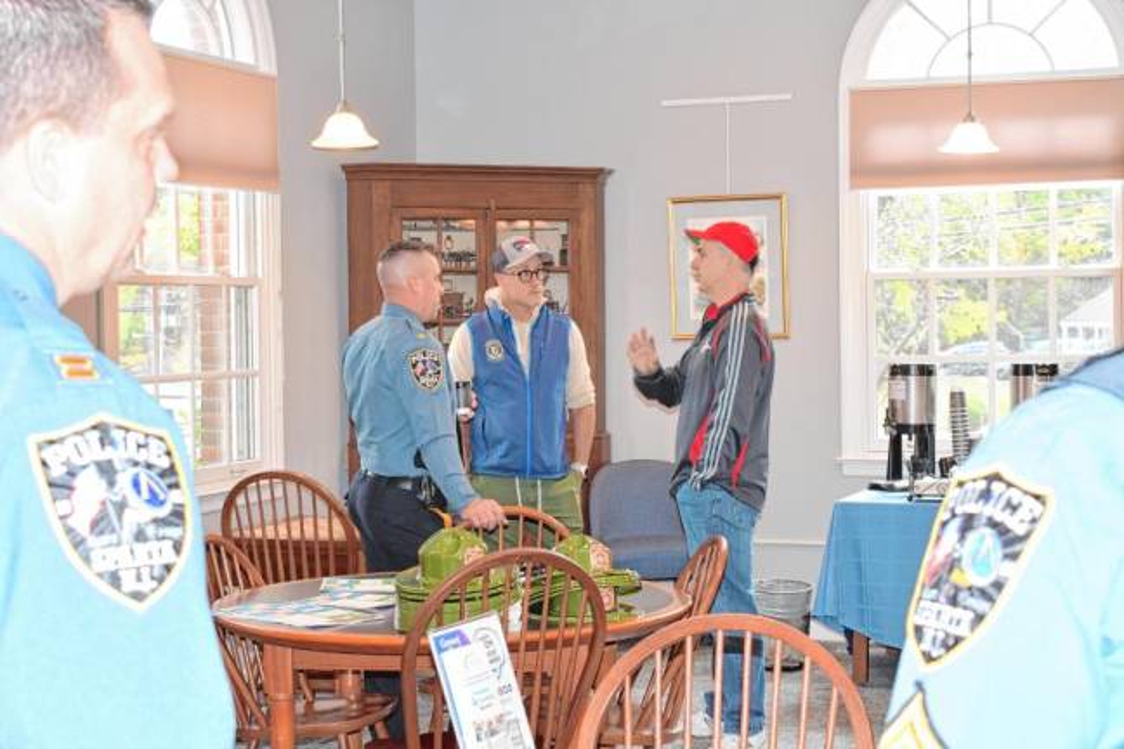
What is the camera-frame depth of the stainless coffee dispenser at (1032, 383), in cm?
568.8
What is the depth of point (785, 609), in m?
6.562
